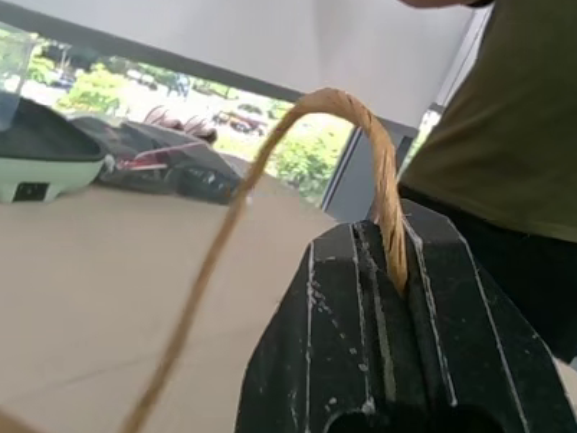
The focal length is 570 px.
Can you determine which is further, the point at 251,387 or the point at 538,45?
the point at 538,45

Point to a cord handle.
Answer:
(369, 122)

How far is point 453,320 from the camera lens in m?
0.064

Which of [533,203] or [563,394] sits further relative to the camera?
[533,203]

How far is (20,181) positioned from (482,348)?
1.619 feet

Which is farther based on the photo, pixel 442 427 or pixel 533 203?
pixel 533 203

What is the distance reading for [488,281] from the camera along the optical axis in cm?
6.9

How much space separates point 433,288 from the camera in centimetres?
6.8

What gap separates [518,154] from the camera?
894mm

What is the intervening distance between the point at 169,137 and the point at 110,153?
0.313 ft

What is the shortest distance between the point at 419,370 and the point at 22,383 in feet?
1.001

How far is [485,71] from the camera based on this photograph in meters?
0.932

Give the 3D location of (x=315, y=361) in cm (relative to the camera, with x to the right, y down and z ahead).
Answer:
(0.3, 1.5, 6.0)

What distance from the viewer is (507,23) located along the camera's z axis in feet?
2.974

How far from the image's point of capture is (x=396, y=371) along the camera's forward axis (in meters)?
0.062

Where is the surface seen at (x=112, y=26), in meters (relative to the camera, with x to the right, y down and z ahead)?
(-0.272, -0.297, 0.887)

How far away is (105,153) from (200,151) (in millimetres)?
144

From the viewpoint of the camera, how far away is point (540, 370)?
0.197ft
